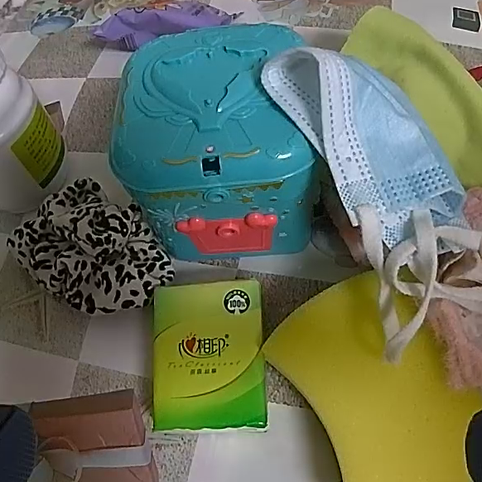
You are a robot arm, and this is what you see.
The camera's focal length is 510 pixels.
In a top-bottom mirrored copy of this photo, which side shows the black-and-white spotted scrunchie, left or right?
Left.

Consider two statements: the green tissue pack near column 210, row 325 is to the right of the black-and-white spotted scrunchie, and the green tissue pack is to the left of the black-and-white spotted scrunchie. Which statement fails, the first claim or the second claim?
The second claim.

